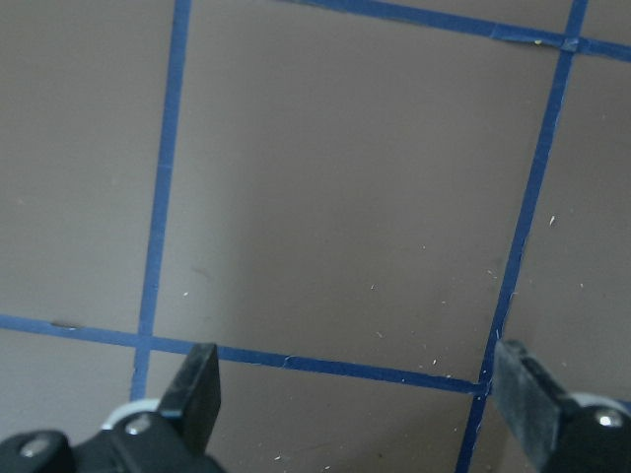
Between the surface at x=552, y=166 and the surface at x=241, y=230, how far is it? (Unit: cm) The distance is about 20.9 cm.
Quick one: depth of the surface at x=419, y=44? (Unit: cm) Maybe 28.7 cm.
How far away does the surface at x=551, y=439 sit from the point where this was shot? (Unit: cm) Roughly 8.3 cm.
